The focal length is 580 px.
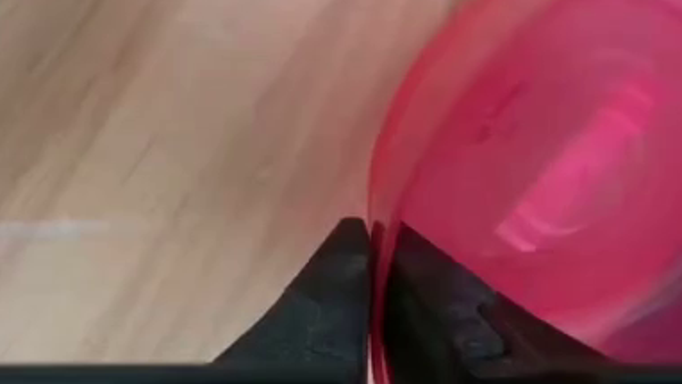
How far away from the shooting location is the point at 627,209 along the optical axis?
0.141 metres

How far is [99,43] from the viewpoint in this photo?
95 mm

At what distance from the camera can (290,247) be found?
0.125 meters

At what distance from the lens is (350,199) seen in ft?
0.416

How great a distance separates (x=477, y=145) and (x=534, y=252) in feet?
0.107

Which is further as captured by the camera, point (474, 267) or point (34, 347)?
point (474, 267)

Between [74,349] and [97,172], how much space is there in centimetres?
3.6

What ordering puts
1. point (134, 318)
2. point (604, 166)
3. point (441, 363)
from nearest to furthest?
point (441, 363), point (134, 318), point (604, 166)

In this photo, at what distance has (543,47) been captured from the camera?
12.2cm

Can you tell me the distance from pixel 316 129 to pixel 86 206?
4.7 cm

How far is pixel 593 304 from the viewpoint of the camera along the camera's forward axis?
146 mm

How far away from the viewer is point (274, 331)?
0.065 m

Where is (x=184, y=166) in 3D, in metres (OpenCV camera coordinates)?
(-0.030, -0.005, 0.109)

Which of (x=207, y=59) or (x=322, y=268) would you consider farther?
(x=207, y=59)

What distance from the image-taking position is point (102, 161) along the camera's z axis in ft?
0.335

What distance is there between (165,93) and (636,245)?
11.6cm

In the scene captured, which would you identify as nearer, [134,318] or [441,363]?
[441,363]

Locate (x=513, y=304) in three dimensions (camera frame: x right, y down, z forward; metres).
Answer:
(0.021, 0.014, 0.073)

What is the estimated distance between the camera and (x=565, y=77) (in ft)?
0.414

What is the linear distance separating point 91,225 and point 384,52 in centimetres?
6.7

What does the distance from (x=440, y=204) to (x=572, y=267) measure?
4.0cm

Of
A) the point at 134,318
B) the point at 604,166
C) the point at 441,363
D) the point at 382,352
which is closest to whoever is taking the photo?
the point at 441,363

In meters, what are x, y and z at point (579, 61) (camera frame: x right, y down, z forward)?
(0.051, -0.028, 0.125)
